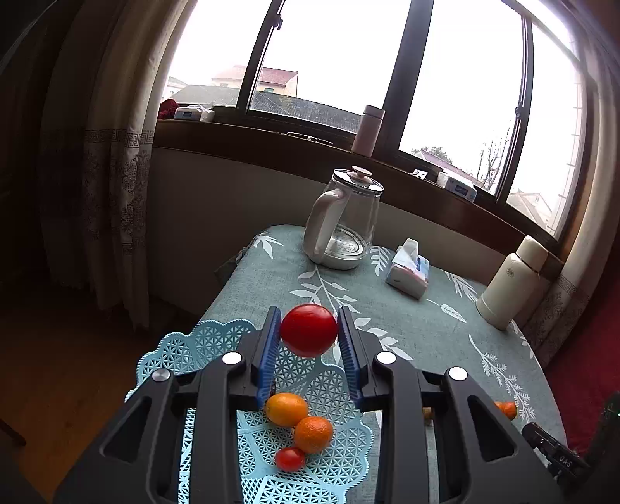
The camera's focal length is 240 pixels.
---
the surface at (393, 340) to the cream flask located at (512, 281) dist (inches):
14.9
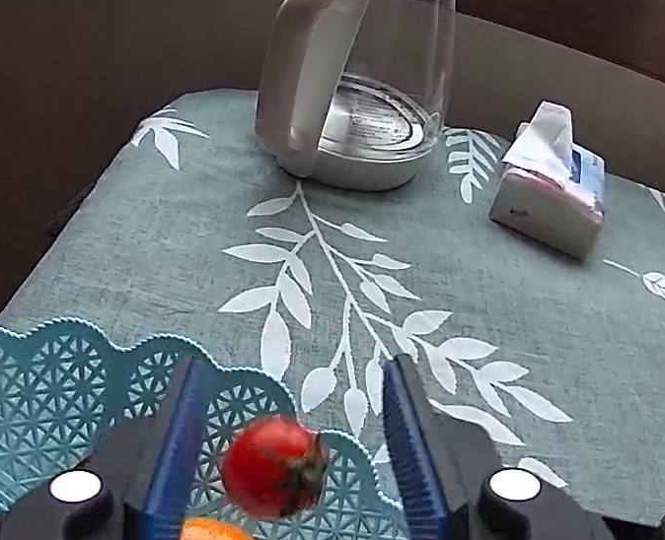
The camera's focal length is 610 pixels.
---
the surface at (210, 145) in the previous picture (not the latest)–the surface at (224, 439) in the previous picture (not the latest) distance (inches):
32.2
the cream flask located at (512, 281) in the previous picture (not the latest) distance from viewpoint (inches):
16.9
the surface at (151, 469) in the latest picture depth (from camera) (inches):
3.2
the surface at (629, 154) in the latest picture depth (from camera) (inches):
28.7
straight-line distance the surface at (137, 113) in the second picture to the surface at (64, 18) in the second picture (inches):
6.4
